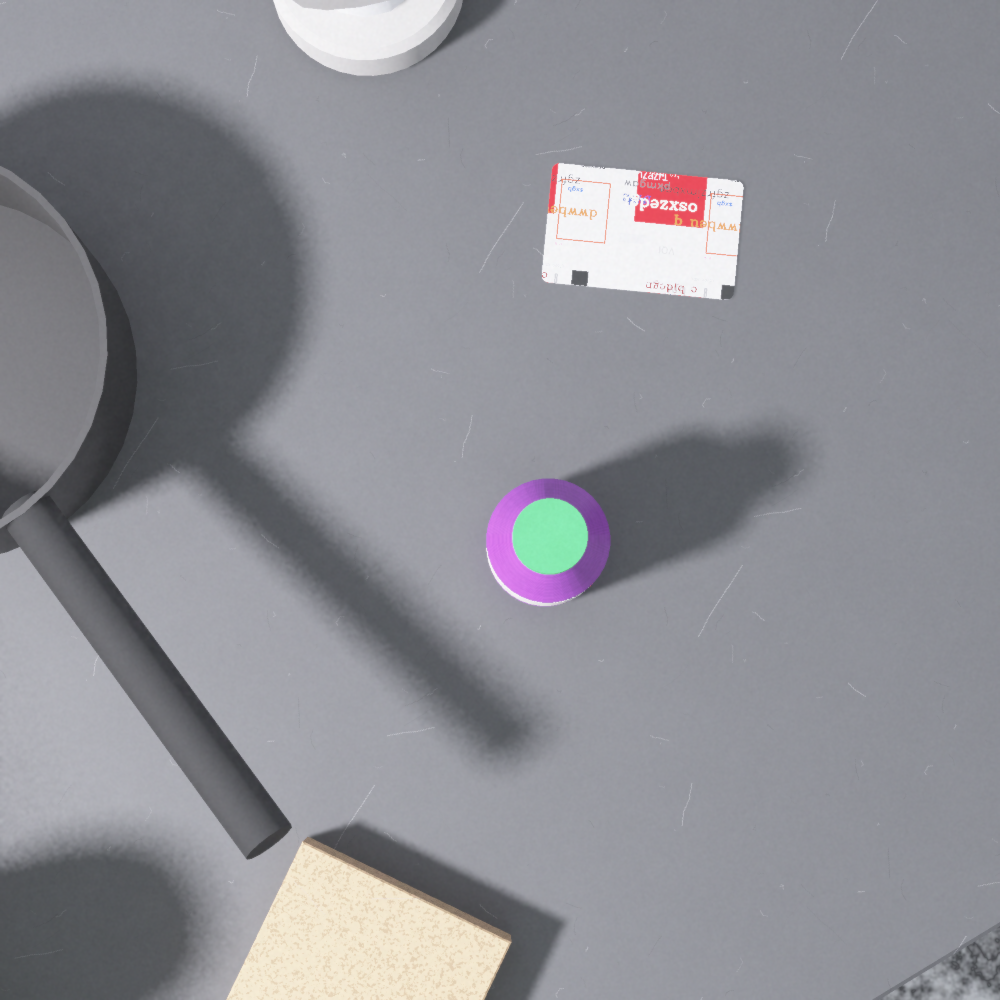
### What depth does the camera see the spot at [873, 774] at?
102.5 centimeters

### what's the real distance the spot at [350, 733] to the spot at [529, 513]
15.8 centimeters

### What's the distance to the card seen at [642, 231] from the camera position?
104.1 centimeters

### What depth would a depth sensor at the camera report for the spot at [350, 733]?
102.6 centimeters

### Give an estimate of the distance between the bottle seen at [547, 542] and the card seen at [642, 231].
18.3 centimeters

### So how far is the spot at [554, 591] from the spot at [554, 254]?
17.2 centimeters

